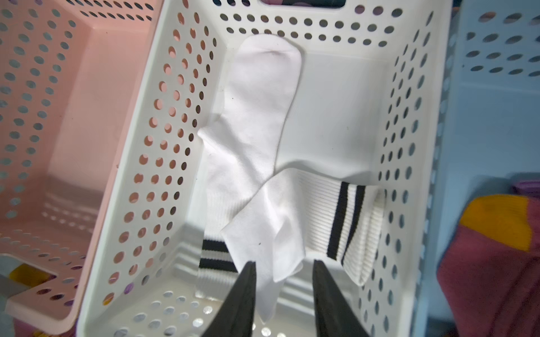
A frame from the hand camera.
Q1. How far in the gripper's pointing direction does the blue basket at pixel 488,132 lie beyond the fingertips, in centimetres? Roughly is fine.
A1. Approx. 11 cm.

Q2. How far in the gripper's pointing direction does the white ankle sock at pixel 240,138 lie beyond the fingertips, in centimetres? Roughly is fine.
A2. Approx. 14 cm.

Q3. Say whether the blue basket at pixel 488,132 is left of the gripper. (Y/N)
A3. N

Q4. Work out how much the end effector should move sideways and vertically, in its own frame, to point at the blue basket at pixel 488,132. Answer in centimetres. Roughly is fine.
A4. Move 20 cm right and 3 cm up.

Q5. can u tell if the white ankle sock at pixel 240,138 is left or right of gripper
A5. My answer: left.

